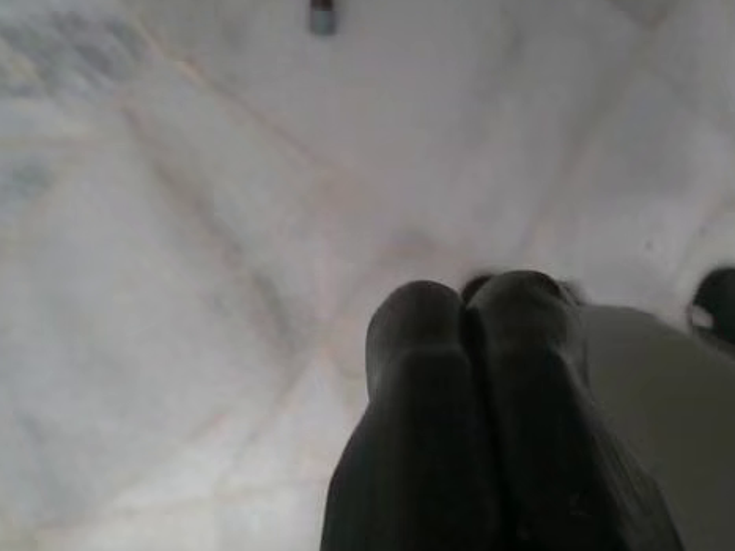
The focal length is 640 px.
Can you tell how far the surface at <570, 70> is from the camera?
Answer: 563 mm.
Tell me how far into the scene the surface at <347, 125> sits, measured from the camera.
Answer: 584 mm.
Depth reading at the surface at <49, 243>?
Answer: 623 mm.
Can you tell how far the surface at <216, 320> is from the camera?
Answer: 612 mm.
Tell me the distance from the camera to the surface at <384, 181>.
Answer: 585 mm.
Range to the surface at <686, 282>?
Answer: 561 mm.
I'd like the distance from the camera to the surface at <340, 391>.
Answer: 608 mm.
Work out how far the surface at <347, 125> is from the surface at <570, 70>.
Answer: 206 mm.
